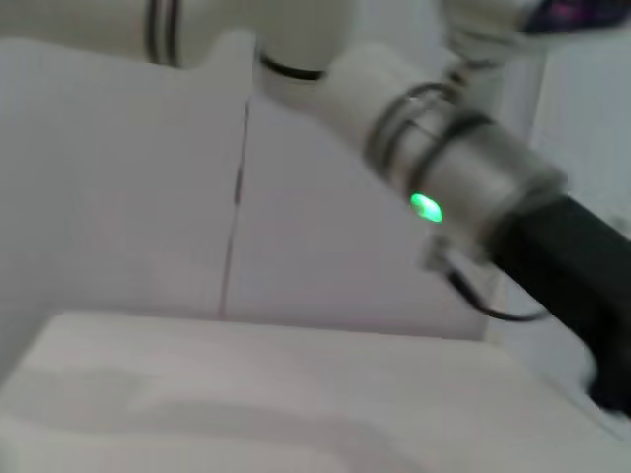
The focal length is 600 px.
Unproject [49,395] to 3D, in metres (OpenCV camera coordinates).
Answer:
(-0.228, 0.132, 0.506)

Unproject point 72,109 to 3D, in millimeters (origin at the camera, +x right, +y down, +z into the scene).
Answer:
(-284, -146, 685)

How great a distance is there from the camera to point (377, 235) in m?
0.79

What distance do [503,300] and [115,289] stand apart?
20.18 inches

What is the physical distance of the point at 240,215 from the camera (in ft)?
2.46

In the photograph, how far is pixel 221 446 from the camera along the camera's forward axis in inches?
18.27

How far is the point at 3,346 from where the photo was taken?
731mm

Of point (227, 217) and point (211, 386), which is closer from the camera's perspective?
point (211, 386)

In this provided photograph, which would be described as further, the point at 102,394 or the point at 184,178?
the point at 184,178

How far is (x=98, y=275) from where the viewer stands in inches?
28.95

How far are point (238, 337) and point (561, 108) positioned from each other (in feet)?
1.59

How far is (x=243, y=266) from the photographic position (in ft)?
2.52

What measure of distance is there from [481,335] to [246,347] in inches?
14.59

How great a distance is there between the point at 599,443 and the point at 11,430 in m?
0.51

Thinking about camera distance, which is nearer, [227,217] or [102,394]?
[102,394]

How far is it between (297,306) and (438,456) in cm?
33.7

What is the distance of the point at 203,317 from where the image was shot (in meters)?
0.77

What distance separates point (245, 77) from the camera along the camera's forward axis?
714 mm

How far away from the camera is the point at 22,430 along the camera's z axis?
1.454 feet

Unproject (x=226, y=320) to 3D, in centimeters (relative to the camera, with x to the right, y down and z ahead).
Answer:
(-12.5, 10.7, 77.5)

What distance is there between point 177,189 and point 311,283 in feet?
0.69
